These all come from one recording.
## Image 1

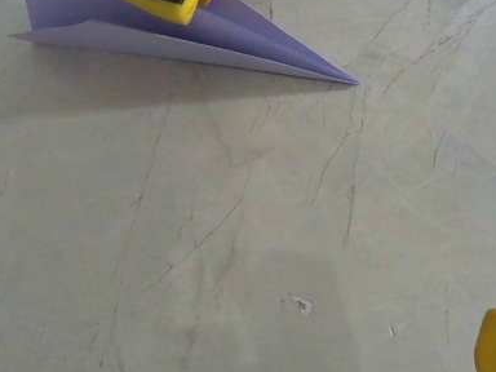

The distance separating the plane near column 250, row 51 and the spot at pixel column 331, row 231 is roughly 0.103m.
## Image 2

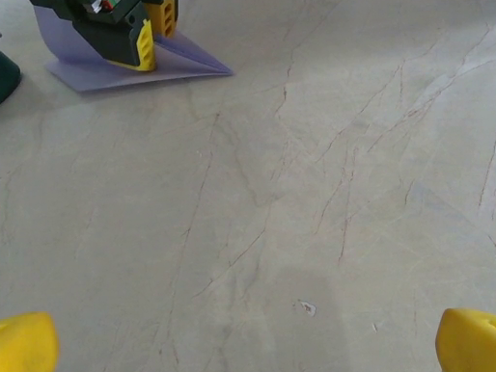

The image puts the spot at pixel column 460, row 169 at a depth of 0.227m.
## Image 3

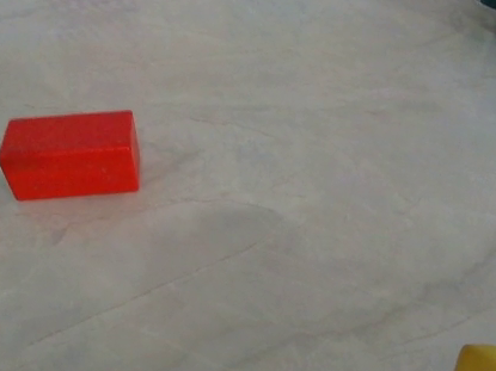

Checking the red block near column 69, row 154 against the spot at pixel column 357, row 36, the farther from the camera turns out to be the spot at pixel column 357, row 36.
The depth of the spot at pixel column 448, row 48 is 0.332m.
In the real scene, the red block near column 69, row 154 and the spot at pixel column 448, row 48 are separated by 0.263m, point to point.
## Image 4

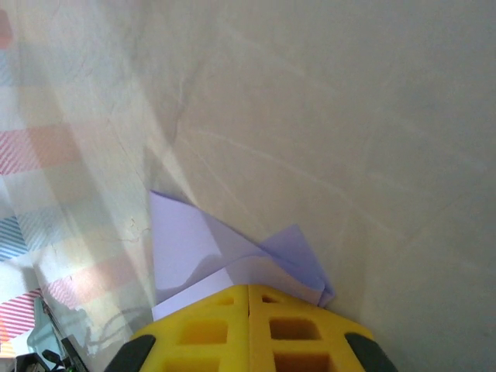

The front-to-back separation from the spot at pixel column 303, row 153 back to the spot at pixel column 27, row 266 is 0.597m.
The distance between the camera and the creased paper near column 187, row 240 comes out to 0.111m.
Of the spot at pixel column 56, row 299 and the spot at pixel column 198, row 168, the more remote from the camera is the spot at pixel column 56, row 299.
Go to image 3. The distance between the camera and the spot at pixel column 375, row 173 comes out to 0.240m.
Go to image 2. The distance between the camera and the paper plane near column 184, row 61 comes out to 0.321m.
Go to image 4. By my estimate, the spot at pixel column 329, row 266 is 0.070m from the camera.
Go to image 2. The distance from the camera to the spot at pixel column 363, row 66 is 0.285m.
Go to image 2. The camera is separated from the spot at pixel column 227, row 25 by 0.347m.
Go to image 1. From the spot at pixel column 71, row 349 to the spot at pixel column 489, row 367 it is 0.179m.
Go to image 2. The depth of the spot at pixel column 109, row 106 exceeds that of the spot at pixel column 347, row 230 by 0.106m.
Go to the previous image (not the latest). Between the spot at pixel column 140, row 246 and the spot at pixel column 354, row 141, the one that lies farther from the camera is the spot at pixel column 354, row 141.
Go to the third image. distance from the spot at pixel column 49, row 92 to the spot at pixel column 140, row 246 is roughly 0.141m
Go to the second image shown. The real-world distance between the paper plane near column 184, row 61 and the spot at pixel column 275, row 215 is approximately 0.164m.
